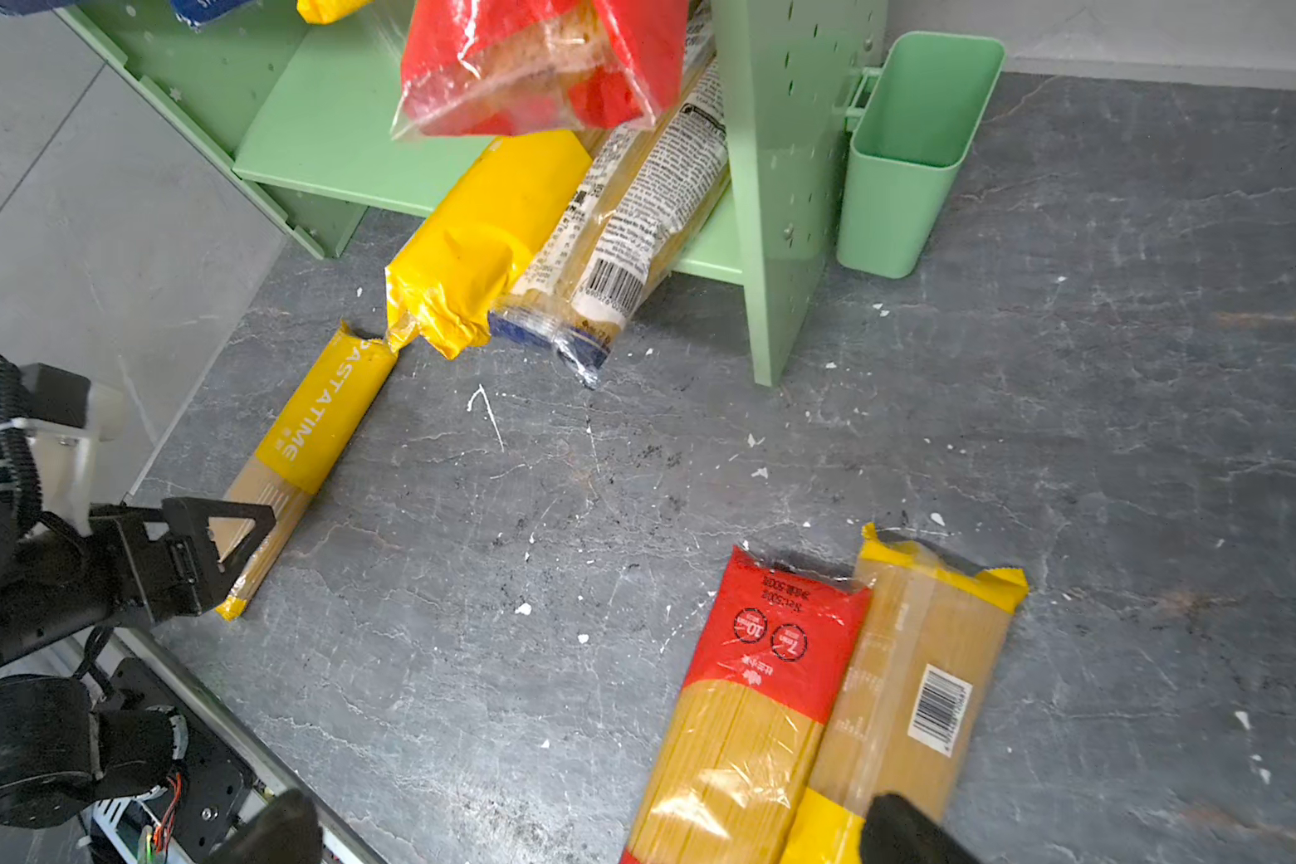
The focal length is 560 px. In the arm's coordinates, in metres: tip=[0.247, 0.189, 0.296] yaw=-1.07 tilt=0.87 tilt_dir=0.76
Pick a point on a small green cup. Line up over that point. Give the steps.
Small green cup: at (940, 70)
Going straight down, the gripper lands at: (728, 757)
Gap right in the image ≈ 0.163 m
Gap up in the image ≈ 0.373 m
Image right, in the arm's axes = (cos(yaw), sin(yaw)) = (cos(-1.07), sin(-1.07)) = (0.480, -0.877)
Image up, in the arm's axes = (-sin(yaw), cos(yaw)) = (0.877, 0.480)
Move = gap right * image right + gap up * image up = 0.163 * (0.480, -0.877) + 0.373 * (0.877, 0.480) = (0.405, 0.036) m
New position = tip + move = (0.247, 0.189) + (0.405, 0.036) = (0.652, 0.225) m
Distance to move = sqrt(0.405^2 + 0.036^2) = 0.407 m
Already lined up (within 0.02 m)? 0.407 >= 0.02, so no
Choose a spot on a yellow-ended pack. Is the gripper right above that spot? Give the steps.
Yellow-ended pack: at (907, 707)
Going straight down, the gripper lands at: (728, 757)
Gap right in the image ≈ 0.097 m
Gap up in the image ≈ 0.025 m
Image right, in the arm's axes = (cos(yaw), sin(yaw)) = (cos(-1.07), sin(-1.07)) = (0.480, -0.877)
Image up, in the arm's axes = (-sin(yaw), cos(yaw)) = (0.877, 0.480)
Move = gap right * image right + gap up * image up = 0.097 * (0.480, -0.877) + 0.025 * (0.877, 0.480) = (0.068, -0.073) m
New position = tip + move = (0.247, 0.189) + (0.068, -0.073) = (0.315, 0.116) m
Distance to move = sqrt(0.068^2 + (-0.073)^2) = 0.100 m
Lined up (within 0.02 m)? 0.100 >= 0.02, so no
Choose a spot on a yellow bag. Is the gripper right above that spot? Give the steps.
Yellow bag: at (481, 236)
Going straight down, the gripper lands at: (728, 757)
Gap right in the image ≈ -0.109 m
Gap up in the image ≈ 0.260 m
Image right, in the arm's axes = (cos(yaw), sin(yaw)) = (cos(-1.07), sin(-1.07)) = (0.480, -0.877)
Image up, in the arm's axes = (-sin(yaw), cos(yaw)) = (0.877, 0.480)
Move = gap right * image right + gap up * image up = -0.109 * (0.480, -0.877) + 0.260 * (0.877, 0.480) = (0.176, 0.220) m
New position = tip + move = (0.247, 0.189) + (0.176, 0.220) = (0.423, 0.409) m
Distance to move = sqrt(0.176^2 + 0.220^2) = 0.282 m
Lined up (within 0.02 m)? 0.282 >= 0.02, so no
